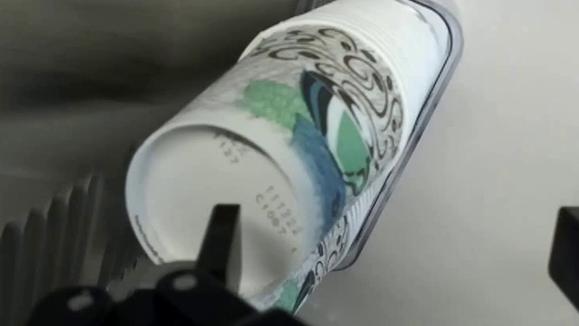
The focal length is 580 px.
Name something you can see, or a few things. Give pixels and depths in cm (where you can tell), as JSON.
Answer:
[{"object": "clear holder", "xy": [450, 44]}, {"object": "table", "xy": [567, 47], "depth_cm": 42.4}]

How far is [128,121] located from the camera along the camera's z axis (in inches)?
9.42

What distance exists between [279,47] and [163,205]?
80 millimetres

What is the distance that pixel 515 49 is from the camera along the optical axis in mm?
436

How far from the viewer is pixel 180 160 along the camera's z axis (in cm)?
17.6

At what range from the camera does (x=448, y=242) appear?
50.9 cm

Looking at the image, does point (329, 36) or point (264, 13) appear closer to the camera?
point (329, 36)

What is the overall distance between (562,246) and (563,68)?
0.318 meters

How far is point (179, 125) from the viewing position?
171 millimetres

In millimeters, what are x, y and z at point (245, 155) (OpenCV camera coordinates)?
(-13, -2, 172)

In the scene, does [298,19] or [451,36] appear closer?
[298,19]

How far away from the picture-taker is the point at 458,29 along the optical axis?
1.433 ft

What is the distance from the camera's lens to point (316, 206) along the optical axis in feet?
0.585

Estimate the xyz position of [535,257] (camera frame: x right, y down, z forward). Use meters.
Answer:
(0.206, 0.079, 0.488)

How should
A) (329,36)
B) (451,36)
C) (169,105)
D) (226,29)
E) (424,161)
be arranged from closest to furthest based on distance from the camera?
1. (329,36)
2. (169,105)
3. (226,29)
4. (451,36)
5. (424,161)

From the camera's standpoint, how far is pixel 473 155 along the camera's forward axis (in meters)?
0.475

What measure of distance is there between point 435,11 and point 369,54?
18.6 cm

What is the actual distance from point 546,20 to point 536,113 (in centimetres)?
7.0
